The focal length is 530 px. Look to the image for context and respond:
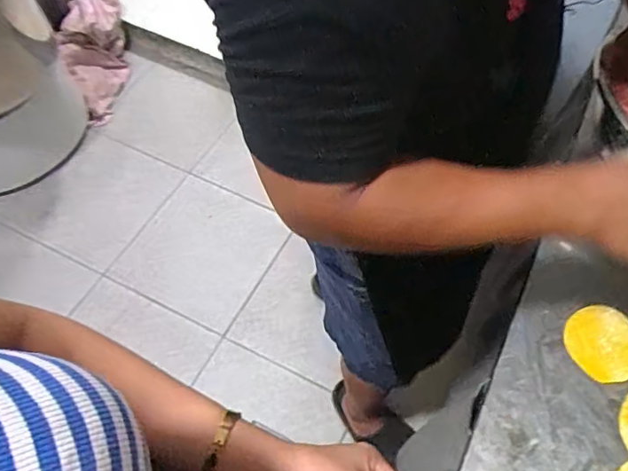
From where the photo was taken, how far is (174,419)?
405 mm

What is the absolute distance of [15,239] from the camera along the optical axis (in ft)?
5.401

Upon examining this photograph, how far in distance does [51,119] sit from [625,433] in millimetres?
1677

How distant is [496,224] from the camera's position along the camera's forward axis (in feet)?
1.370

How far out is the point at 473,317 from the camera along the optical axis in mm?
1128

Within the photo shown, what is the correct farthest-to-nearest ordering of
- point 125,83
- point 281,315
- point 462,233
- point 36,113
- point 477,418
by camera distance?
point 125,83, point 36,113, point 281,315, point 477,418, point 462,233

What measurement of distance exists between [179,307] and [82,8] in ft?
3.782

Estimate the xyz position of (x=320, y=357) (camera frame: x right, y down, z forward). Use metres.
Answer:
(0.023, 0.311, 1.379)

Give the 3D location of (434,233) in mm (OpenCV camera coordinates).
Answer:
(99, -2, 425)

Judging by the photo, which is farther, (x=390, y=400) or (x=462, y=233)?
(x=390, y=400)

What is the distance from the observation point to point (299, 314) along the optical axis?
1.447 meters

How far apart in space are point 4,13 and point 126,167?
0.496 meters

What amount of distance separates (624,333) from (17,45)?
1664 millimetres

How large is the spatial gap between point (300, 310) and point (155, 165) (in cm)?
66.3

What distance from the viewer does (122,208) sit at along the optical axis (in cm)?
166.4

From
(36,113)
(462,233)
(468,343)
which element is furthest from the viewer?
(36,113)

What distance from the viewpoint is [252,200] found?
1652 millimetres

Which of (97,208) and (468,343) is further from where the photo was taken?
(97,208)

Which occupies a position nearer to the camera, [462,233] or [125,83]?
[462,233]

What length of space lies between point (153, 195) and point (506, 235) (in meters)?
1.407

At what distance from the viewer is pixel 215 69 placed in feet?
6.311

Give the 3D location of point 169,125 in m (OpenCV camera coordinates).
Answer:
(-0.493, -0.387, 1.901)

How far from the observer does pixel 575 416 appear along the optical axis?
1.686ft
